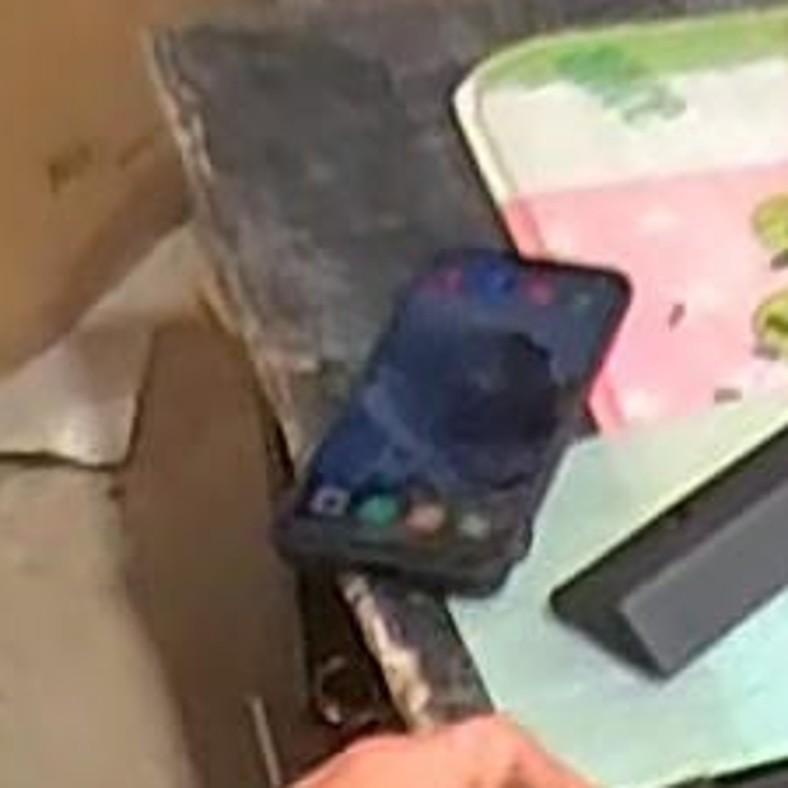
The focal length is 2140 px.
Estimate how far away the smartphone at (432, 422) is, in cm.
72.2
